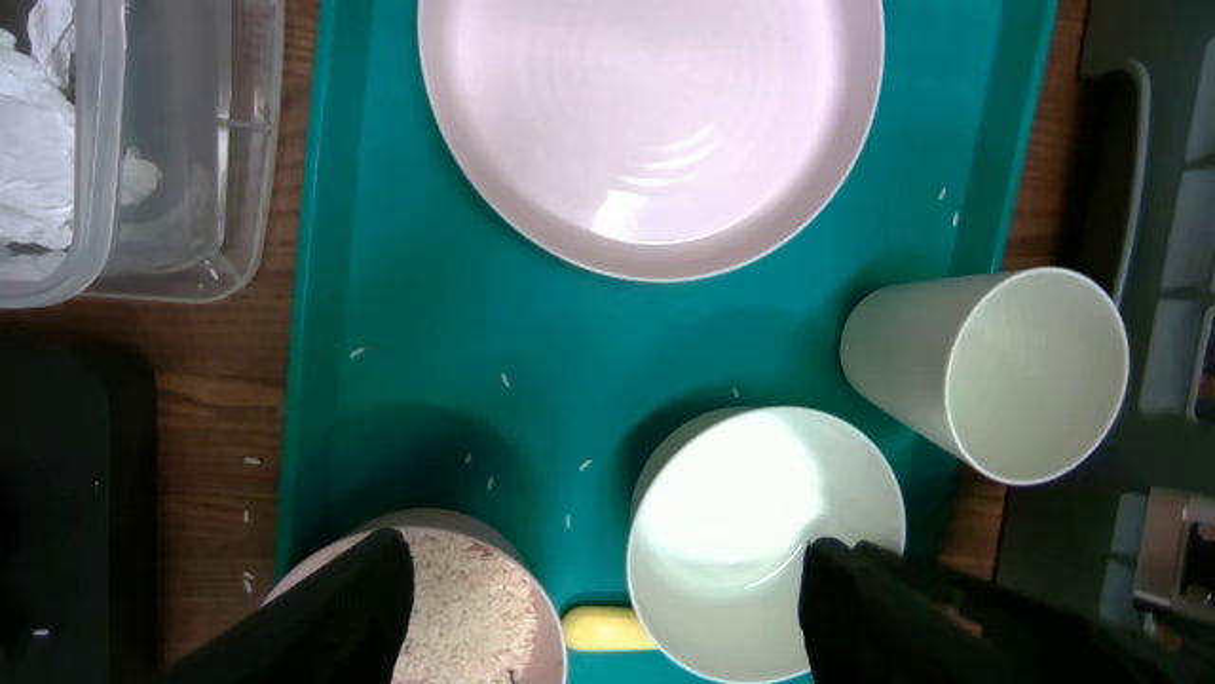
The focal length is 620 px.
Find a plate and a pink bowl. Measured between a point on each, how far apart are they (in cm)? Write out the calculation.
Plate: pixel (652, 124), depth ~ 26.0 cm
Pink bowl: pixel (466, 608), depth ~ 26.3 cm
Difference in the image plane ~ 22.0 cm
Depth difference = 26.3 - 26.0 = 0.3 cm
Distance = sqrt(difference in the image plane**2 + depth difference**2) = sqrt(22.0**2 + 0.3**2) = 22.0 cm
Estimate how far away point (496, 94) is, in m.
0.246
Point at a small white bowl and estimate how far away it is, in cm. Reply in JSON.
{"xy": [762, 542], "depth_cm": 29.1}
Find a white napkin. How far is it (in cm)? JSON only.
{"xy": [38, 114], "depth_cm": 20.6}
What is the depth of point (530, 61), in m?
0.247
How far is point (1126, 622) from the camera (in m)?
0.266
